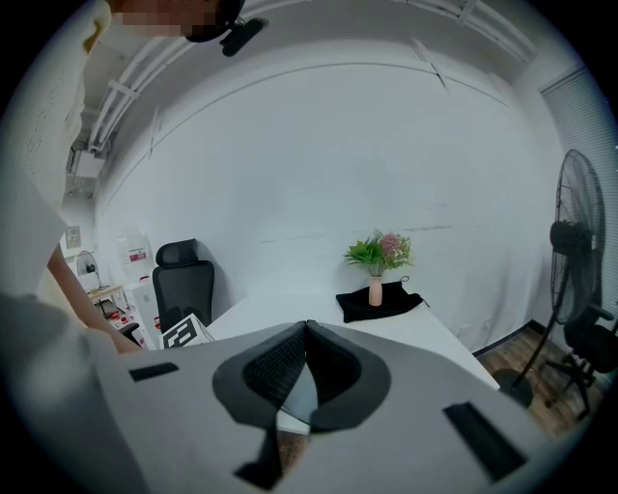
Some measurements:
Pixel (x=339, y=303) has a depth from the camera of 61 cm.
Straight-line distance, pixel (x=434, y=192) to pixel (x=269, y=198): 82 cm.
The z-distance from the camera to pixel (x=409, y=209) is 60 cm.
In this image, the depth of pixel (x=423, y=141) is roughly 53 cm.
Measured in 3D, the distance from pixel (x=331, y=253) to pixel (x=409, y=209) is 43 cm.
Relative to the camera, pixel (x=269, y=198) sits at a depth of 70 cm.
